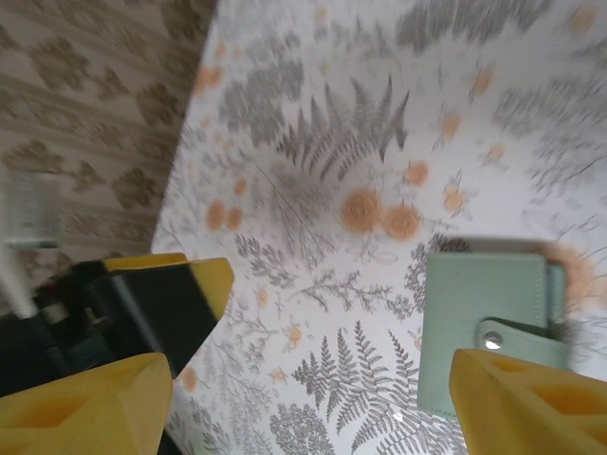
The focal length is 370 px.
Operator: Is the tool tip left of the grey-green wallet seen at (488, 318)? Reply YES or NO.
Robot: YES
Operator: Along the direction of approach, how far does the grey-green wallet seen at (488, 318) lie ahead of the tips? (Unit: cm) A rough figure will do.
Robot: approx. 11 cm
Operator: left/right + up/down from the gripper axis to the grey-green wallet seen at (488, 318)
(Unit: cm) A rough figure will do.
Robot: right: 11 cm / down: 7 cm
